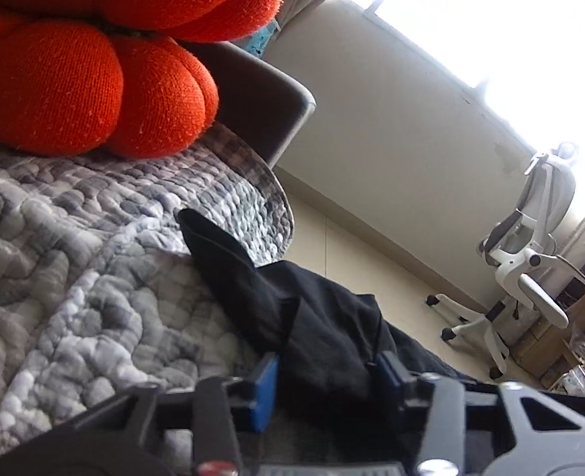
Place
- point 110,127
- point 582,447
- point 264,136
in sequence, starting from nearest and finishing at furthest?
1. point 582,447
2. point 110,127
3. point 264,136

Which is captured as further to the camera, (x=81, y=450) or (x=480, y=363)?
(x=480, y=363)

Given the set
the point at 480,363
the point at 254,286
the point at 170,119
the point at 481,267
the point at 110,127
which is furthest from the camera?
the point at 481,267

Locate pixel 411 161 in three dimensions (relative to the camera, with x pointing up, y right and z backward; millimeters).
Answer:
(446, 666, -2049)

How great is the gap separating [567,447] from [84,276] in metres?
0.180

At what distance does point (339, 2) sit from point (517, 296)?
5.813 feet

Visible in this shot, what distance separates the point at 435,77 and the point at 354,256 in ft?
3.685

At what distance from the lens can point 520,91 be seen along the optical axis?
186.6 centimetres

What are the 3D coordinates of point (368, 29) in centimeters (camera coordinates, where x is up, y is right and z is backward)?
(115.6, 38.6, -182.7)

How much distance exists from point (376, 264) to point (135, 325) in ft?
6.206

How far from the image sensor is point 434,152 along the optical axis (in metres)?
2.022

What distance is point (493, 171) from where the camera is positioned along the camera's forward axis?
6.645 ft

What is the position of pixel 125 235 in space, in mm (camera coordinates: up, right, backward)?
(3, -88, -186)

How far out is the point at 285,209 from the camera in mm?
577

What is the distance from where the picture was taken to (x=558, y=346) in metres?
1.932

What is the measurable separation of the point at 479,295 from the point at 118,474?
257.0 centimetres

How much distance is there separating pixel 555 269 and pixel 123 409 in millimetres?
2529

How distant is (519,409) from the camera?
7.1cm

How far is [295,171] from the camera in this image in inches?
83.17

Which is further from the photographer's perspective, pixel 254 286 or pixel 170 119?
pixel 170 119

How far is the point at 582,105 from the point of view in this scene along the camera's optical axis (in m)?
1.827

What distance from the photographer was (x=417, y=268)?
2233 millimetres

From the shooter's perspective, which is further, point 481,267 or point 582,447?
point 481,267
